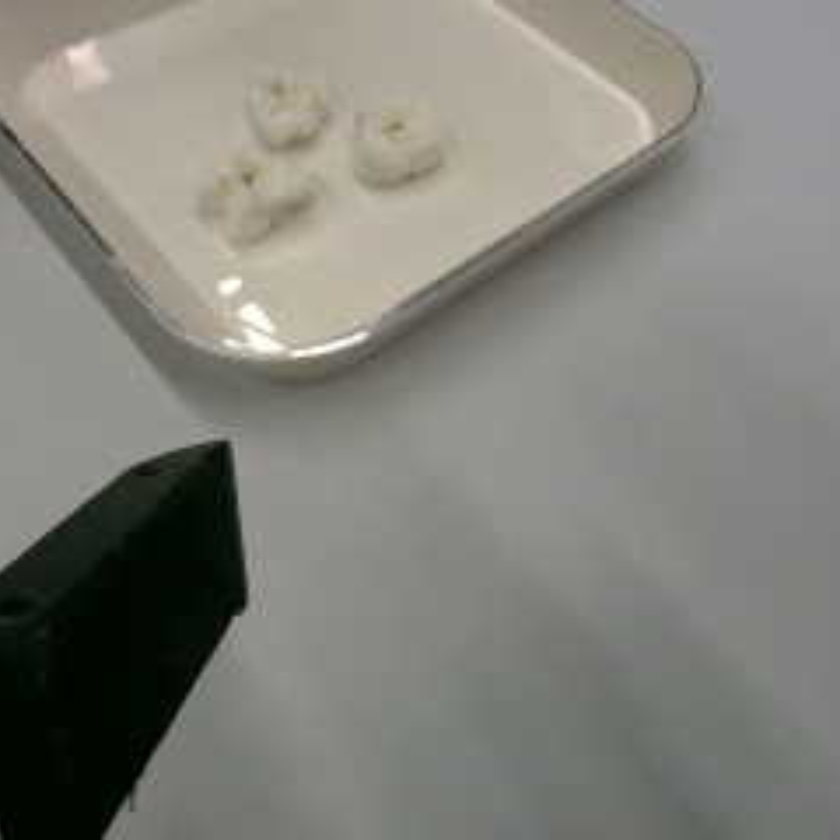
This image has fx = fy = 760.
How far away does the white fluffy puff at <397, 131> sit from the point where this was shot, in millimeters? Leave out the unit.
191
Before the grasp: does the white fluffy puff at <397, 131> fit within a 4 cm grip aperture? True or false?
True.
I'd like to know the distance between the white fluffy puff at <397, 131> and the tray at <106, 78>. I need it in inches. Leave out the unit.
3
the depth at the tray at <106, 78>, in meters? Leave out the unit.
0.21
